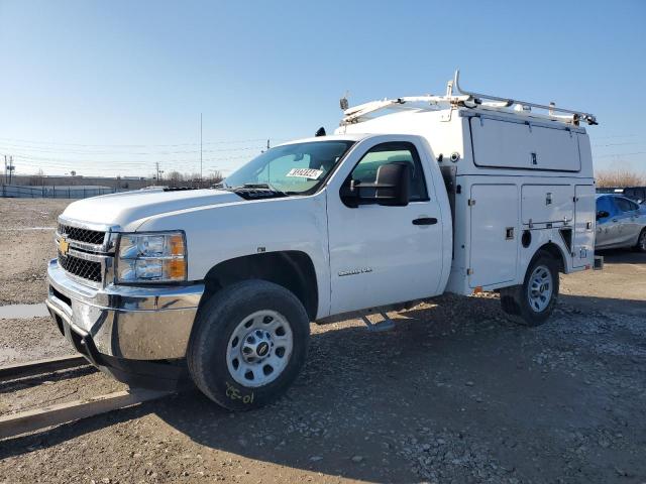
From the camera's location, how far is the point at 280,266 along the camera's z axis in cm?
414

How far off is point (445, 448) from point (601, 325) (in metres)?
4.07

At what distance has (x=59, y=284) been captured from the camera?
3.79 m

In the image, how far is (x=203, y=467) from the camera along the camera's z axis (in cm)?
313

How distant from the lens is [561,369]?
486cm

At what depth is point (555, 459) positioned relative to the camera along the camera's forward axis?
328 centimetres

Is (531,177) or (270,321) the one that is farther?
(531,177)

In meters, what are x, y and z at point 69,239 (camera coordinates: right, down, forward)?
(-1.93, -0.02, 3.85)

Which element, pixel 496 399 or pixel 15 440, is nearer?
pixel 15 440

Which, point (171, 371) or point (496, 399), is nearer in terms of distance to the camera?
point (171, 371)

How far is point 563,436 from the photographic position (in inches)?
141

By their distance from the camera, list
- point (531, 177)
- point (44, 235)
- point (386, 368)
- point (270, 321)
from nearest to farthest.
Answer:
point (270, 321) < point (386, 368) < point (531, 177) < point (44, 235)

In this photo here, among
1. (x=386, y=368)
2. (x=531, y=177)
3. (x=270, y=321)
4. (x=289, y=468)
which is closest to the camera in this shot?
(x=289, y=468)

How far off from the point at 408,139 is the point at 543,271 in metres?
2.77

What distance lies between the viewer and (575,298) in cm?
802

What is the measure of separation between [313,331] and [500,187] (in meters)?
2.68

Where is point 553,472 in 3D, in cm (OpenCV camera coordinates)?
(142, 142, 313)

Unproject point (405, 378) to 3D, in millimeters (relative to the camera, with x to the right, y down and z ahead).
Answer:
(745, 1239, 4590)

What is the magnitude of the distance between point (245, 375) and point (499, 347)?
10.1 ft

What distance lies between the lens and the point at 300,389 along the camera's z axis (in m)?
4.25

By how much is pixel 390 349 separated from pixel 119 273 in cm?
308

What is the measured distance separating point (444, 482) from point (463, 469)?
20cm

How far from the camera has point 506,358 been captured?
519 cm
